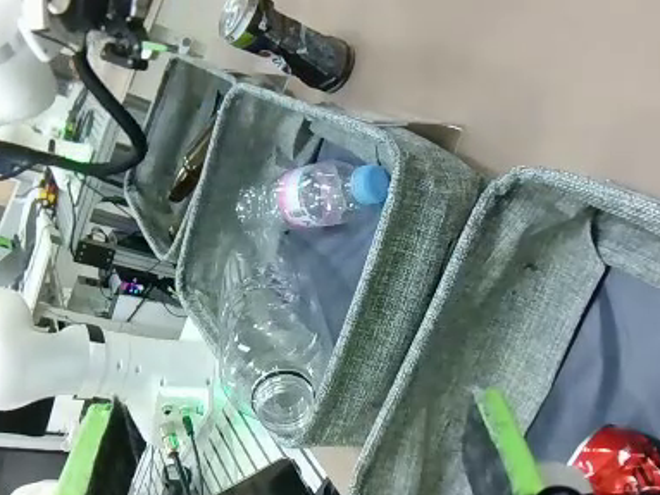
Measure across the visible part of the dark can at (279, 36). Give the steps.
Physical size ≈ 13.9 cm
Edges: (225, 8), (348, 73)
Size in the image = √((348 - 225)² + (73 - 8)²) = 139 px
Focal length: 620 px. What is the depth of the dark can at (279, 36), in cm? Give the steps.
Distance from the camera = focal length × physical size / size in the image = 620 × 13.9 / 139 = 62.0 cm
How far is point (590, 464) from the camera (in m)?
0.25
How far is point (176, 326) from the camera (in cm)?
263.0
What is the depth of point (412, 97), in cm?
51.8
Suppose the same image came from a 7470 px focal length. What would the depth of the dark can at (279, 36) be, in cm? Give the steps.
Distance from the camera = focal length × physical size / size in the image = 7470 × 13.9 / 139 = 747.0 cm
